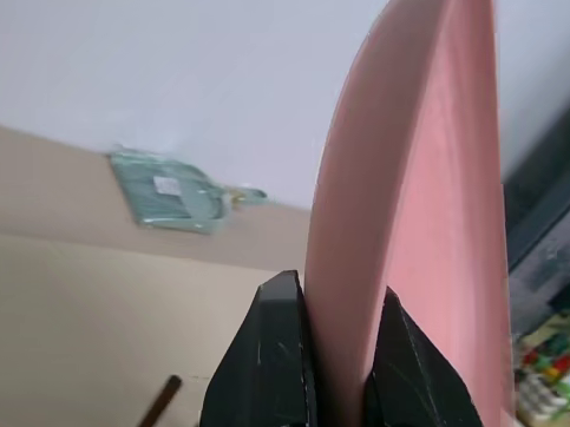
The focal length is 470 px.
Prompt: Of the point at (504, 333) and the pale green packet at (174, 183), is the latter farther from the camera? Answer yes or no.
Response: Yes.

